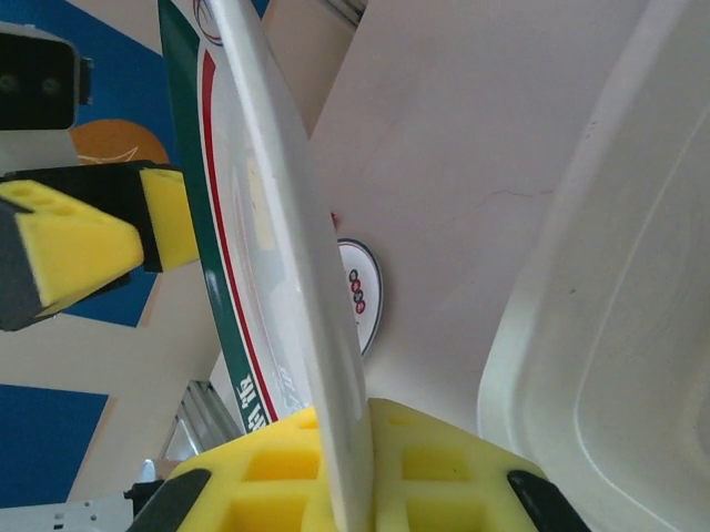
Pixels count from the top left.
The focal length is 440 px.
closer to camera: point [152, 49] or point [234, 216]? Point [234, 216].
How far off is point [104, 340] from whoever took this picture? ~69.0 cm.
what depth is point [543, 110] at ~39.8 cm.
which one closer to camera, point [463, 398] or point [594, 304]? Point [594, 304].
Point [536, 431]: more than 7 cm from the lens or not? Yes.
